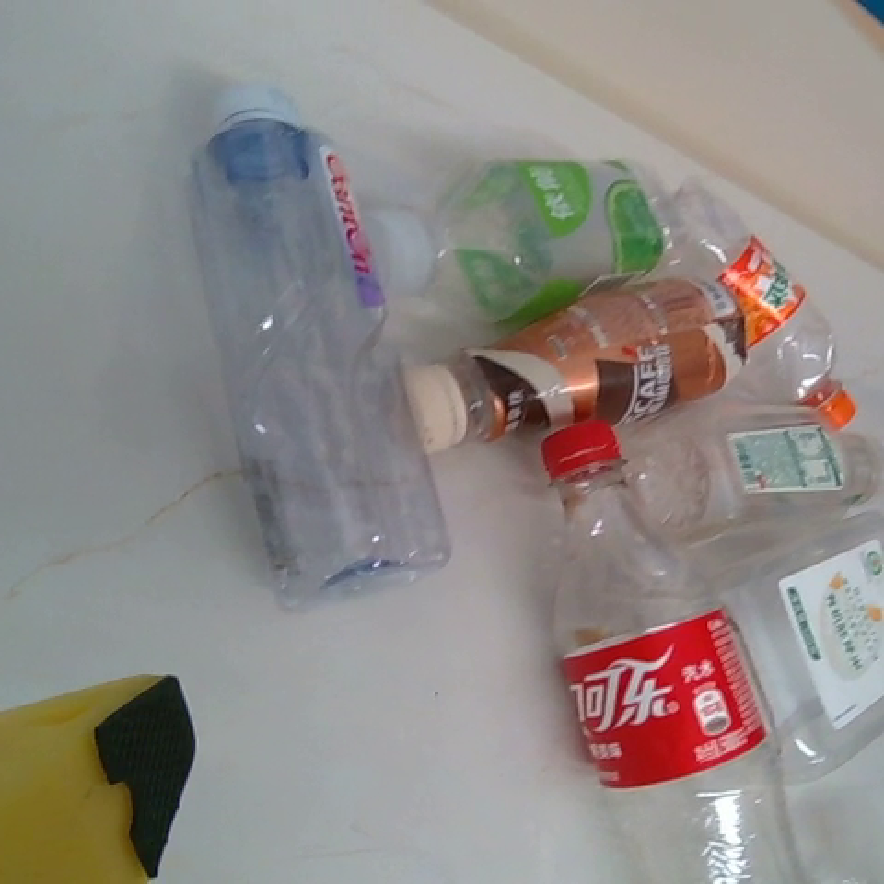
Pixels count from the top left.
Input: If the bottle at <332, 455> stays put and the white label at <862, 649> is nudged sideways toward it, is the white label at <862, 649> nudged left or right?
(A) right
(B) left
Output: B
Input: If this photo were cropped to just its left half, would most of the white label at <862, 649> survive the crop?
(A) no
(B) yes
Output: A
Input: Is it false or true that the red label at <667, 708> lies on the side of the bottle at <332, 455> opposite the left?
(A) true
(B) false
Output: A
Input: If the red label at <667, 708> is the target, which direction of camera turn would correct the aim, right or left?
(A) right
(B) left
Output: A
